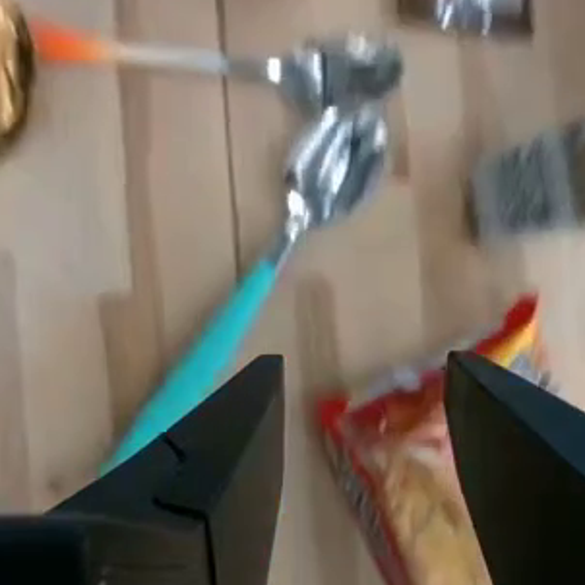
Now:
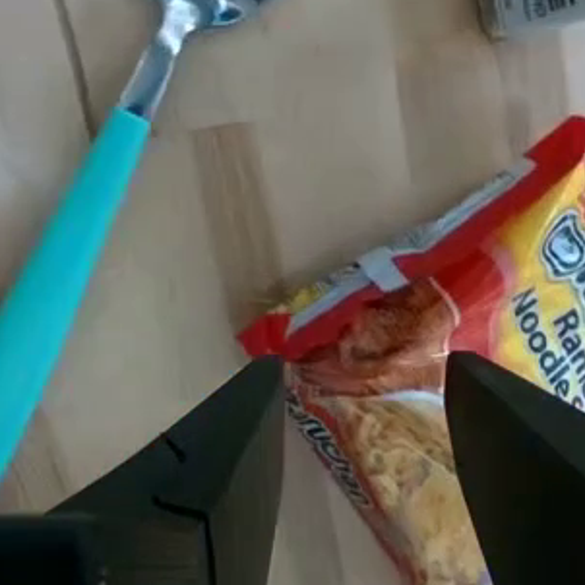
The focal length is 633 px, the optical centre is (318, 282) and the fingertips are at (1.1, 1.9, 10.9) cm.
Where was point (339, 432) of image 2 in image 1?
[372, 482]
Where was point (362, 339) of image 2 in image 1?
[393, 419]
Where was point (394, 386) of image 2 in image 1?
[411, 451]
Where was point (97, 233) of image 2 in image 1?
[237, 336]
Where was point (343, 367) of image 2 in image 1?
[380, 435]
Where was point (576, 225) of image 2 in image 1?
[529, 364]
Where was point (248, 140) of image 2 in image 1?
[330, 293]
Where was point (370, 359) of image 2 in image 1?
[397, 432]
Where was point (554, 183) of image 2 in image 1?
[515, 333]
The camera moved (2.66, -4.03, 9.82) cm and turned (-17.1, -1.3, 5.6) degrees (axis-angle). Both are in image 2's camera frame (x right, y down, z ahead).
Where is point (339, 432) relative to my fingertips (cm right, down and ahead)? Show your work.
In image 1: (372, 482)
Lens distortion: small
With the camera's turn undone = (372, 482) rotated by (17.1, 1.3, -5.6) degrees = (393, 281)
Parallax in y = 281 - 432 = -151 px
Pixels from centre = 281 - 282 = -1 px
Depth = (focal length × move down - pixels from centre × move ahead) / parallax = (633 × (-4.03) - (-1) × 9.82) / (-151) = (-2550.99 - (-9.82)) / (-151) = -2541.17 / (-151) = 16.8 cm
Right of the camera = (x - centre x) × depth / focal length = (339 - 318) × 16.8 / 633 = 0.6 cm
Down from the camera = (y - centre y) × depth / focal length = (432 - 282) × 16.8 / 633 = 4.0 cm
Offset = (right, down, depth) - fingertips = (0.6, 4.0, 16.8) - (1.1, 1.9, 10.9) = (-0.5, 2.1, 5.9) cm
Between the fingers? no
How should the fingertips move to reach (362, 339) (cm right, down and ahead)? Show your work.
In image 1: (393, 419)
Lens distortion: small
With the camera's turn undone = (393, 419) rotated by (17.1, 1.3, -5.6) degrees = (410, 220)
Parallax in y = 220 - 339 = -119 px
Pixels from centre = 220 - 282 = -62 px
Depth = (focal length × move down - pixels from centre × move ahead) / parallax = (633 × (-4.03) - (-62) × 9.82) / (-119) = (-2550.99 - (-608.84)) / (-119) = -1942.15 / (-119) = 16.3 cm
Right of the camera = (x - centre x) × depth / focal length = (362 - 318) × 16.3 / 633 = 1.1 cm
Down from the camera = (y - centre y) × depth / focal length = (339 - 282) × 16.3 / 633 = 1.5 cm
Offset = (right, down, depth) - fingertips = (1.1, 1.5, 16.3) - (1.1, 1.9, 10.9) = (0.0, -0.4, 5.4) cm
Between the fingers? no
